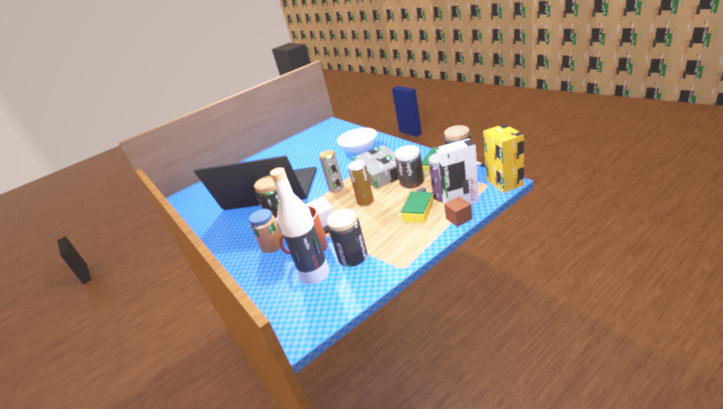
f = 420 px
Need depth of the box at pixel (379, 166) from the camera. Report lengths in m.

1.33

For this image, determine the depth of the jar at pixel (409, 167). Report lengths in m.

1.24

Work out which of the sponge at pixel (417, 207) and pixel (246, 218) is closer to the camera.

sponge at pixel (417, 207)

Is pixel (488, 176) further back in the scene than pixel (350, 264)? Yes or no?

Yes

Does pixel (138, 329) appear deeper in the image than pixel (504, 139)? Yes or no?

Yes

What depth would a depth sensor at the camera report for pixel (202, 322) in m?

2.09

